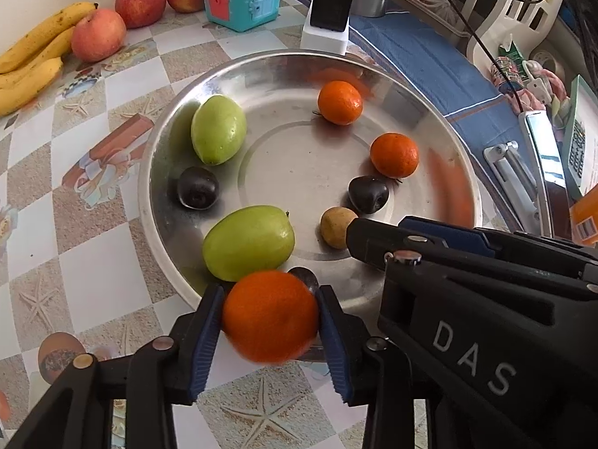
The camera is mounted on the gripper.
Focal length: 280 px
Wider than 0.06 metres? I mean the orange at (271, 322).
no
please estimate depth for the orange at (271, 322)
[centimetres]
Relative to the camera, the orange at (271, 322) sits at a depth of 8.8 centimetres.
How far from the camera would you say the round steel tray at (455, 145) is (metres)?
In camera coordinates, the round steel tray at (455, 145) has a depth of 0.171 metres.
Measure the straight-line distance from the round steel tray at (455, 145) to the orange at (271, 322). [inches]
Measured in 3D, the distance from the round steel tray at (455, 145) to the orange at (271, 322) is 7.5 inches.
